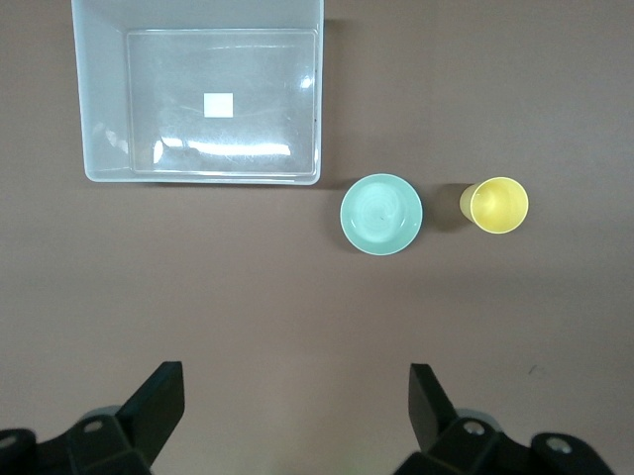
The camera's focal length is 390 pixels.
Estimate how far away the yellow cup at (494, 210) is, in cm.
53.9
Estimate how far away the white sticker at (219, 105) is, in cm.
59.9
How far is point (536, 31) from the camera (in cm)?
55.4
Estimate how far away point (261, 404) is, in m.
0.669
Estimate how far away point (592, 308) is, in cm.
61.3
